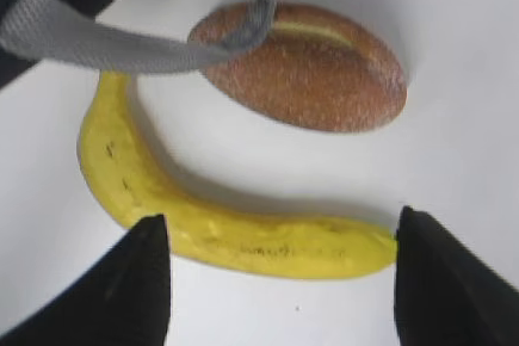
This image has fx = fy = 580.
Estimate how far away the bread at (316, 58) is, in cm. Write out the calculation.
Physical size ≈ 7.0 cm
Edges: (289, 124), (335, 14)
Size in pixels = √((335 − 289)² + (124 − 14)²) = 119 px
Depth = focal length × physical size ÷ size in pixels = 580 × 7.0 ÷ 119 = 34.1 cm
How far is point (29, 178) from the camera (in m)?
0.370
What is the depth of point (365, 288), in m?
0.362
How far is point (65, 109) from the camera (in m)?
0.371
